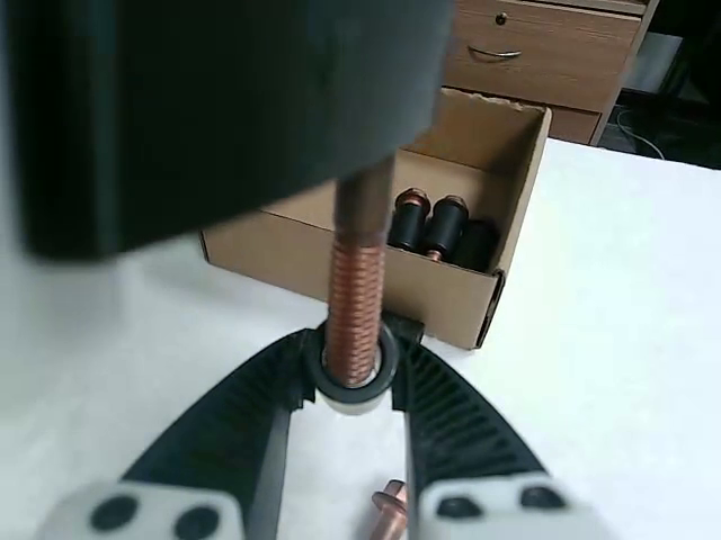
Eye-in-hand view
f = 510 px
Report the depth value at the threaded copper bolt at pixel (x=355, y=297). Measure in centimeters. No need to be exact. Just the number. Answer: 11
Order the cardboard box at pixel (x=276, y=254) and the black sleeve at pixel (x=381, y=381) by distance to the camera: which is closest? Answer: black sleeve
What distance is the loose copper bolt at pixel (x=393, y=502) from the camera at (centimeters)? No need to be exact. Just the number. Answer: 20
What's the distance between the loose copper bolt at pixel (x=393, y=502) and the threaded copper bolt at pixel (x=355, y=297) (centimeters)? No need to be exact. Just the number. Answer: 13
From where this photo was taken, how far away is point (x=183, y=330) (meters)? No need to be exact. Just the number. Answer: 0.28
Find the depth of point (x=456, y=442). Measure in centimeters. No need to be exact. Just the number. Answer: 10
